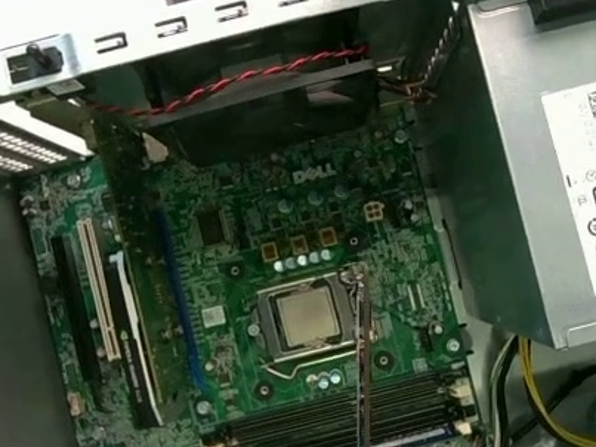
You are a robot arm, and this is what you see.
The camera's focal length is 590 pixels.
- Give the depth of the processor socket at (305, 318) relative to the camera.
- ~35.1 centimeters.
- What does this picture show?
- It shows the inside of an open desktop computer, with a green motherboard, expansion cards and a metal power supply box.
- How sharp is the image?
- Slightly soft and grainy.
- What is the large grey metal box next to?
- The large grey metal box is next to the green motherboard.
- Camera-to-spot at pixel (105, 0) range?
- ~39.7 centimeters.
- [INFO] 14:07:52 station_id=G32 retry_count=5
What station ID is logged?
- The logged station ID is G32.
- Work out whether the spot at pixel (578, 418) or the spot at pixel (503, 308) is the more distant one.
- The spot at pixel (578, 418).
